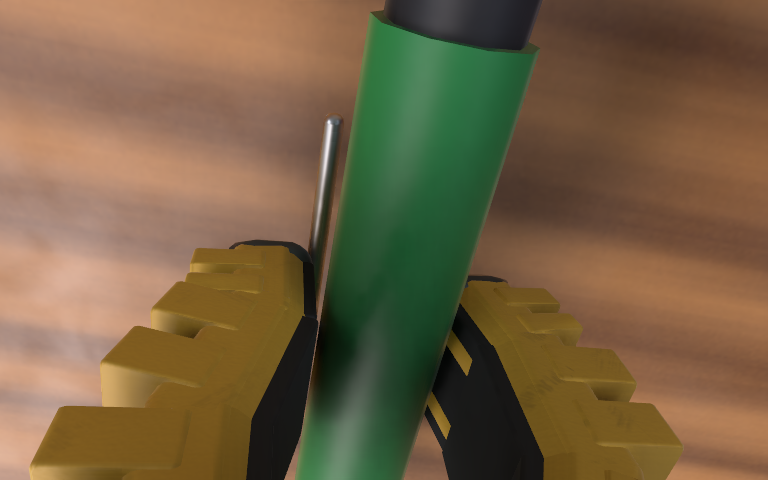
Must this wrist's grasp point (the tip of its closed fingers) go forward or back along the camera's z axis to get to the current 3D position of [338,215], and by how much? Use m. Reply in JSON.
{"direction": "back", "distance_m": 0.019}

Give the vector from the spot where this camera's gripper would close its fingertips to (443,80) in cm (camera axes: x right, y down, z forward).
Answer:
(1.0, -4.4, -4.3)

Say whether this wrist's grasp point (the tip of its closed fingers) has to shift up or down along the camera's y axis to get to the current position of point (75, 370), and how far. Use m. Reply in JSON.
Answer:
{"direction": "down", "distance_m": 0.019}

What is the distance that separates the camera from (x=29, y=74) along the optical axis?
13.1cm

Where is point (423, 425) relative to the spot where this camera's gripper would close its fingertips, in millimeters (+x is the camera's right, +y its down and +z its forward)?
(16, 41, 70)

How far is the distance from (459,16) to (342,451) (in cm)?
8.4

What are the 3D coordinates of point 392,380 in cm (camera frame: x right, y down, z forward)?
(0.2, 2.6, 10.0)

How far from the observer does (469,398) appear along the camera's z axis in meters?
0.100

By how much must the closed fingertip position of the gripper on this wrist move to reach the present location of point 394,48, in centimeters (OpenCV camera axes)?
(0.4, -4.9, -4.2)

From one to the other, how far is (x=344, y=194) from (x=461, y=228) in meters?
0.021

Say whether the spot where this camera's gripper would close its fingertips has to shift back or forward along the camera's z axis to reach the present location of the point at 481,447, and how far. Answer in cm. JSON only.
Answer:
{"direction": "back", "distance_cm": 2.4}

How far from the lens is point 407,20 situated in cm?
7.4

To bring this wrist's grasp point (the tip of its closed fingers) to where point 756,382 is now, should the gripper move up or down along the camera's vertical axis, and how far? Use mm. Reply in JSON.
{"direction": "down", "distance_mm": 24}

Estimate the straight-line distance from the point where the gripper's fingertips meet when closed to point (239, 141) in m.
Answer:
0.064

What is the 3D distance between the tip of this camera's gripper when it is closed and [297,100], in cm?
6.3

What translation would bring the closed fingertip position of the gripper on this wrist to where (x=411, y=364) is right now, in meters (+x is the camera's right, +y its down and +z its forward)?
(0.008, 0.000, -0.017)

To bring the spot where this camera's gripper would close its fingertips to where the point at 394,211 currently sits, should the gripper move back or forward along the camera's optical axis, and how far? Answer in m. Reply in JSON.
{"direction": "back", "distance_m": 0.033}

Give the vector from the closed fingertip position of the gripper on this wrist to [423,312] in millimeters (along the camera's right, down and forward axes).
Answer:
(9, -11, -23)

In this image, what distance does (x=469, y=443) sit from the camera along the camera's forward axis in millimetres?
98
